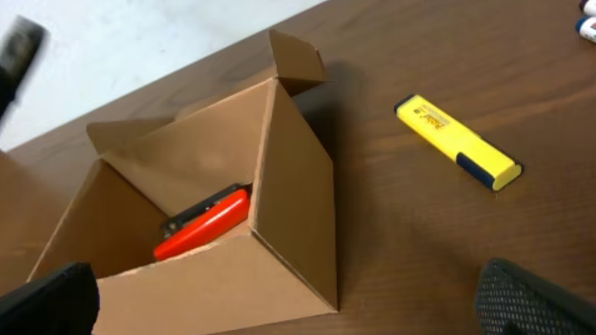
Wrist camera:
Operator: Sideways, where's the box located at x=253, y=280 compared to the fingertips in cm? Answer in a sentence.
Robot: The horizontal offset in the image from the tool tip to the box located at x=253, y=280 is 1.7 centimeters to the left.
Operator: What distance along the pointing axis separates the jaws from the red marker located at x=228, y=212 in cm? Answer in a sentence.
Robot: Counting only the direction the gripper points, the red marker located at x=228, y=212 is ahead of the jaw tips by 21.9 centimeters.
Operator: How far is the yellow marker located at x=480, y=158 from where the picture was taken in cm? Answer in a sentence.
Robot: In this image, the depth of the yellow marker located at x=480, y=158 is roughly 25.8 centimeters.
Operator: sideways move needed to align with the red marker located at x=228, y=212 in cm? Answer in a sentence.
Robot: Seen from the wrist camera, the red marker located at x=228, y=212 is offset from the fingertips by 4.7 centimeters to the left.
Operator: For the next grasp on the yellow marker located at x=480, y=158, shift left or shift right? Answer in a sentence.
Robot: To grasp the yellow marker located at x=480, y=158, the jaws have to slide right.
